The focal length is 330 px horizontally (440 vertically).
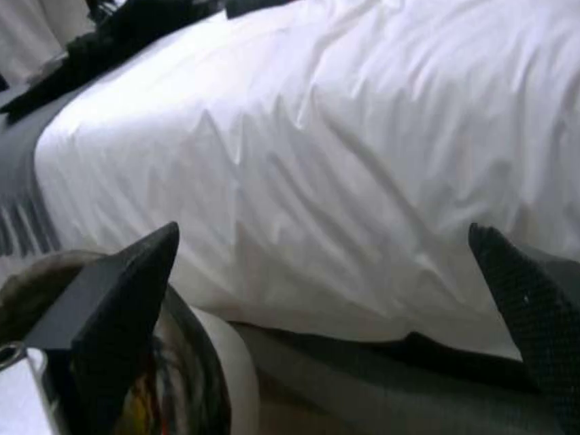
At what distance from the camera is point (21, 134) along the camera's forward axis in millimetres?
529

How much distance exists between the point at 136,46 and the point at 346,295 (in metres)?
0.527

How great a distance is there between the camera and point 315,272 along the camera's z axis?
35.9 centimetres

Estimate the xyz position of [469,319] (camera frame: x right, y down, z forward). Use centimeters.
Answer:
(17.3, 7.4, 31.6)

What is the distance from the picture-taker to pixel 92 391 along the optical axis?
0.249 ft

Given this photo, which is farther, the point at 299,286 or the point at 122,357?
the point at 299,286

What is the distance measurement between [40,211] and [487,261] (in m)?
0.625

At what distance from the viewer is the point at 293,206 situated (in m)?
0.345

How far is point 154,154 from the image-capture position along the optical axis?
40.1 cm

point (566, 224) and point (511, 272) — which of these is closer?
point (511, 272)

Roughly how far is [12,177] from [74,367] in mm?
609

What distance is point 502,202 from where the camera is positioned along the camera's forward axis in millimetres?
261

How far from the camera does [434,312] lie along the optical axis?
1.060ft

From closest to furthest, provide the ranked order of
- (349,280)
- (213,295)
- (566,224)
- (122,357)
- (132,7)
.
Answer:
1. (122,357)
2. (566,224)
3. (349,280)
4. (213,295)
5. (132,7)

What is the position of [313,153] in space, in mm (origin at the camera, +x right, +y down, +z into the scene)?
(22, -45, 319)

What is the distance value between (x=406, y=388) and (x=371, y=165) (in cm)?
33.4

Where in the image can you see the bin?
[228, 372]

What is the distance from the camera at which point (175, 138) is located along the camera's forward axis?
1.255ft
